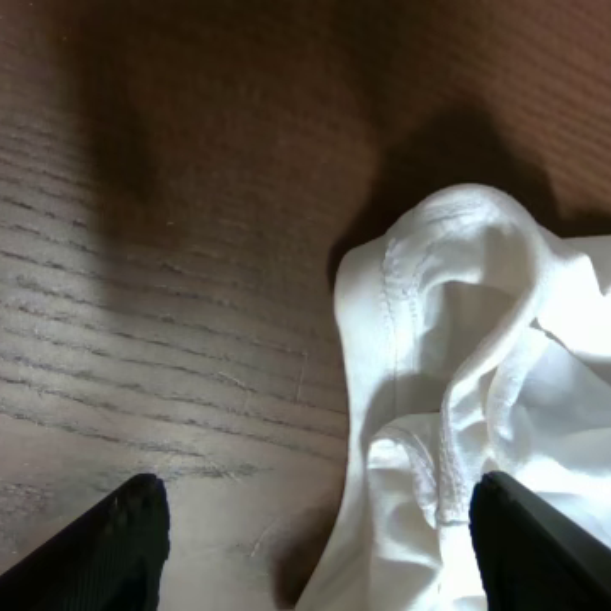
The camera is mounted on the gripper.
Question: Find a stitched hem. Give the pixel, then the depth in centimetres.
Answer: x=406, y=289, 13.9 centimeters

